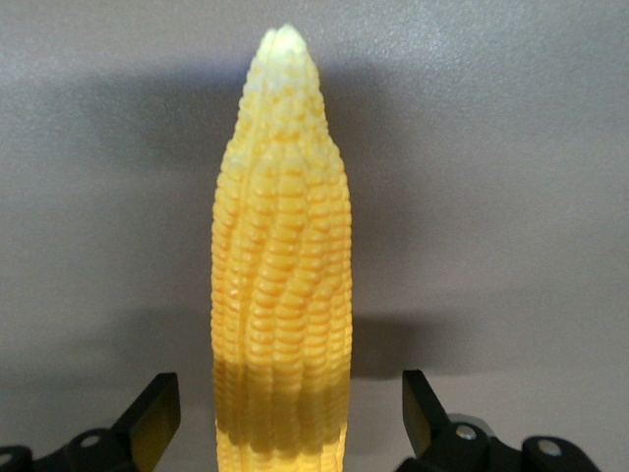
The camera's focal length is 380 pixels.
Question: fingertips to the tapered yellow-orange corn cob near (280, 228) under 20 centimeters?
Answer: Yes.

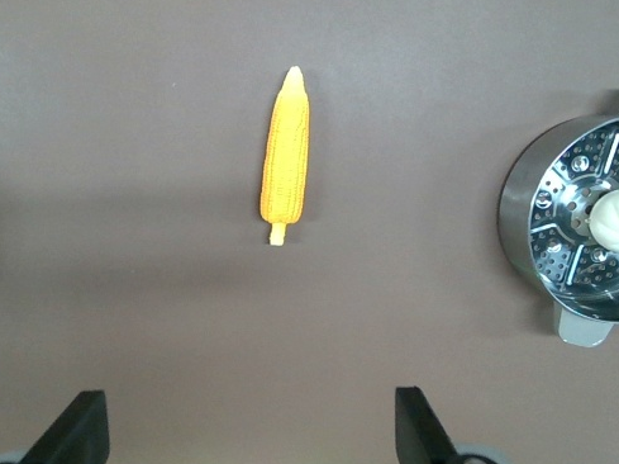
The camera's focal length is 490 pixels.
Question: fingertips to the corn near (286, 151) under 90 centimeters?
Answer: Yes.

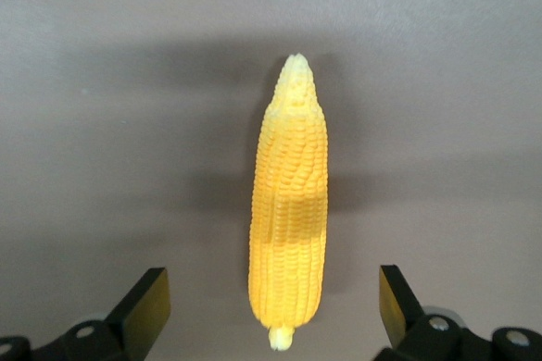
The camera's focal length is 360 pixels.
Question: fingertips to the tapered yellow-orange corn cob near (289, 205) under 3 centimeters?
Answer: No.

